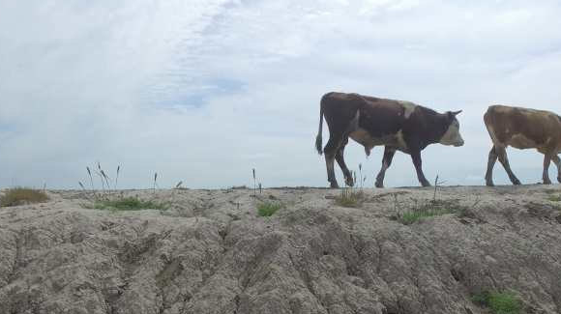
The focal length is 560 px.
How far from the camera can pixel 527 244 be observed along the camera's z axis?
6244 mm

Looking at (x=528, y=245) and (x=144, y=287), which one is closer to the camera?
(x=144, y=287)

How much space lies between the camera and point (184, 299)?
5054mm

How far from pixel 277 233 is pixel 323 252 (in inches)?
20.3

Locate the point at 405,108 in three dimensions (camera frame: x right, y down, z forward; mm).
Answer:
(2829, -1092, 12596)

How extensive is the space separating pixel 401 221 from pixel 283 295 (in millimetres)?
2315

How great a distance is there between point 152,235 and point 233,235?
0.85 meters

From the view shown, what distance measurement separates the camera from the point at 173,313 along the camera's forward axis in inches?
191

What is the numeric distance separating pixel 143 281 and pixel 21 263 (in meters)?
1.20

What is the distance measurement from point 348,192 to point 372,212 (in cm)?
128

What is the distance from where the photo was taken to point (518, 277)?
5.81 metres

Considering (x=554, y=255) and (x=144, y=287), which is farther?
(x=554, y=255)

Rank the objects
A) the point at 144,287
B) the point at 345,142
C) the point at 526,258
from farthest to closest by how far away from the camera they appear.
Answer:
1. the point at 345,142
2. the point at 526,258
3. the point at 144,287

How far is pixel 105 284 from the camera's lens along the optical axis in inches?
201

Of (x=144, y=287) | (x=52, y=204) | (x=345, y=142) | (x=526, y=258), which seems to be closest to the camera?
(x=144, y=287)

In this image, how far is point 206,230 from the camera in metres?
5.90

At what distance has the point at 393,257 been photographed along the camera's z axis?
18.8 feet

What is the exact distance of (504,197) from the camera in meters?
7.77

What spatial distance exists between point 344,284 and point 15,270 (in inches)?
122

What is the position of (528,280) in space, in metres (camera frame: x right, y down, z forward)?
(2.59, 1.29, 5.80)

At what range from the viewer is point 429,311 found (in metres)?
5.26

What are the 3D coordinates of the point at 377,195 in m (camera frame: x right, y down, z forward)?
(1.38, 0.55, 7.88)

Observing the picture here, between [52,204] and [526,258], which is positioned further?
[52,204]
